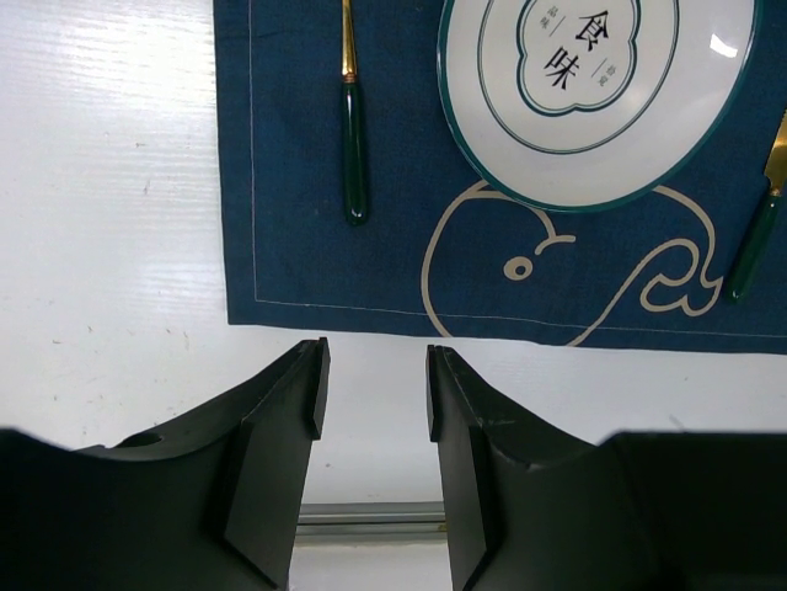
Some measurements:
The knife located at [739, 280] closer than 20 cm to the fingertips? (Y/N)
N
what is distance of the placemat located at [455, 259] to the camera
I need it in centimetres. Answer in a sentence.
The placemat located at [455, 259] is at a depth of 32.7 cm.
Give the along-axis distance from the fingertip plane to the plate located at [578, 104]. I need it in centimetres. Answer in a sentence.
In the gripper's forward direction, the gap from the tips to the plate located at [578, 104] measures 19.2 cm.
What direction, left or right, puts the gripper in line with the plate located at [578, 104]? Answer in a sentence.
The plate located at [578, 104] lies to the gripper's right.
